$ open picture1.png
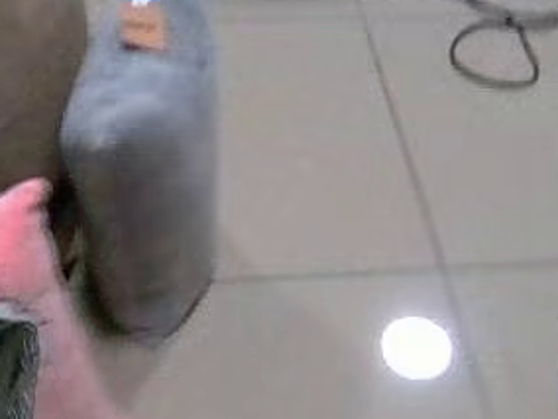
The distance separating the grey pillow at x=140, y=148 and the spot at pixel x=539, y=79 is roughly 839 millimeters.
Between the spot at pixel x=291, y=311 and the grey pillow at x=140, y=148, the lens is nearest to the grey pillow at x=140, y=148.
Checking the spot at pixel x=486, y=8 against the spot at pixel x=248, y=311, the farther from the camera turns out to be the spot at pixel x=486, y=8.
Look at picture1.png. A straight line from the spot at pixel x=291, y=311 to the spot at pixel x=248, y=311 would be 52 millimeters long.
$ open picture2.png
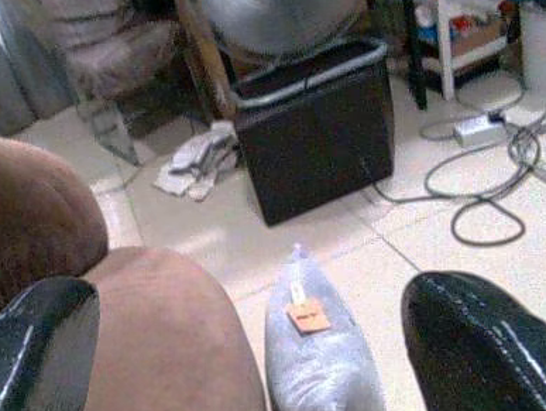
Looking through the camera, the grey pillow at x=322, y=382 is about 623 millimeters away.
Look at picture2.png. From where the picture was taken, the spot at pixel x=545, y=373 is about 71 millimeters away.
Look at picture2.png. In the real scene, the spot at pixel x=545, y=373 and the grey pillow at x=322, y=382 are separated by 579 millimeters, point to point.
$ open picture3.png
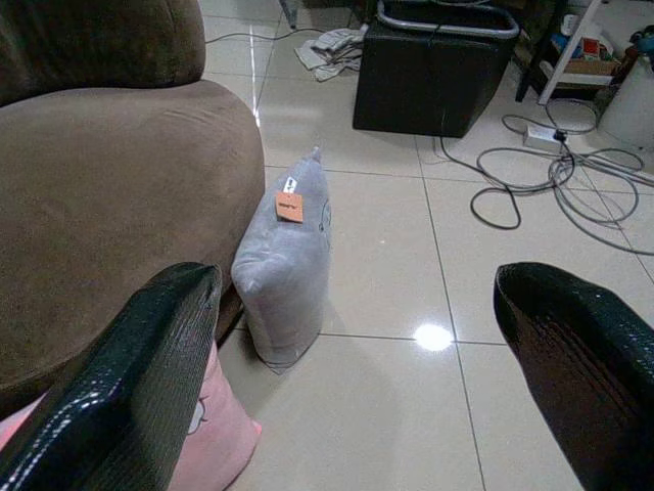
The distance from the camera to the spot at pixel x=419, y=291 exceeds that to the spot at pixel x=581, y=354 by 900 millimeters.
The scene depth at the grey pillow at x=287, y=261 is 552 millimeters.
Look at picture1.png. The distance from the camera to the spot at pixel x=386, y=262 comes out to 1020 millimeters.
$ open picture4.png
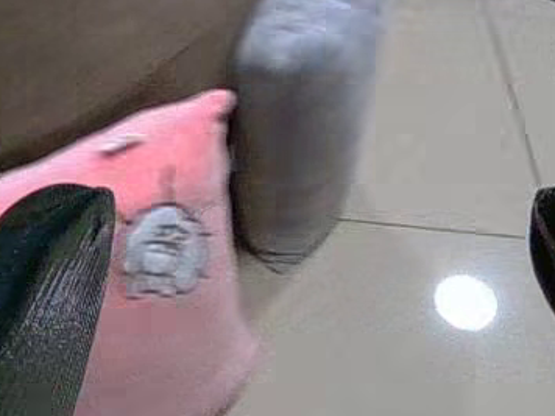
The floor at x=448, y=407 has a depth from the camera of 710 millimeters.
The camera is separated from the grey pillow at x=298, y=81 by 503 millimeters.
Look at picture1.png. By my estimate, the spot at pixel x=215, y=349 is 918 millimeters from the camera.
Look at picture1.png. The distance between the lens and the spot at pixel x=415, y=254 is 1031 millimeters.
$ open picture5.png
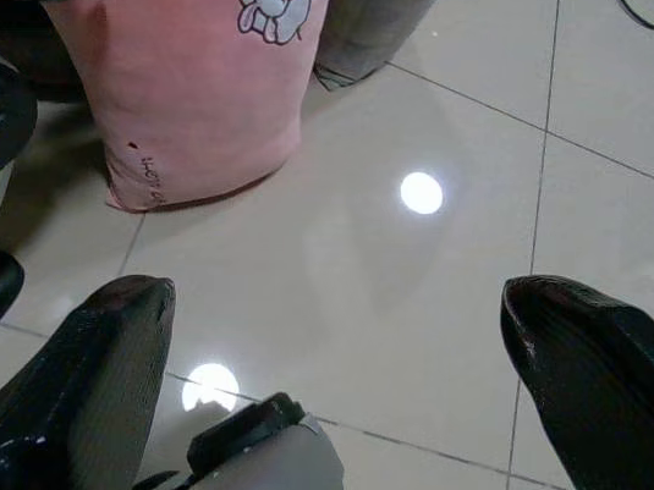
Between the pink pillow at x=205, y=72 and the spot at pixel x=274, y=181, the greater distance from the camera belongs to the spot at pixel x=274, y=181.
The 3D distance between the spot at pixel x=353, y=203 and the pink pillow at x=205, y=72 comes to 338 millimeters.
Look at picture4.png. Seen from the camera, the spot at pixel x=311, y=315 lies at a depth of 767 millimeters.
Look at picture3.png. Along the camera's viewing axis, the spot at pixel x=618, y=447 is 68 millimeters out.
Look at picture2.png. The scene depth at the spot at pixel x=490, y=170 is 1515 millimeters.
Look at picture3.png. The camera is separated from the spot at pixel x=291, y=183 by 626 millimeters.
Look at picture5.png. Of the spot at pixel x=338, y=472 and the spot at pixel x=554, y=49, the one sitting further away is the spot at pixel x=554, y=49.
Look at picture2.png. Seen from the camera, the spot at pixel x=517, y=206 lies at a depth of 1370 millimeters.
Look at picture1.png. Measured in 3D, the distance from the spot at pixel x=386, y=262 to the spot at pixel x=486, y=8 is 603 millimeters.
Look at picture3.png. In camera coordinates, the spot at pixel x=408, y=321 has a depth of 917 millimeters.
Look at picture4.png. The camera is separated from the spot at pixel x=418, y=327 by 769 millimeters.
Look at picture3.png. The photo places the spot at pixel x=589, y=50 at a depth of 1501 millimeters.
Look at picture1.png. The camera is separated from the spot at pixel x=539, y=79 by 1290 millimeters.
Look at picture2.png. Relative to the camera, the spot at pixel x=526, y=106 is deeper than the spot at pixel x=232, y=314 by 932 millimeters.
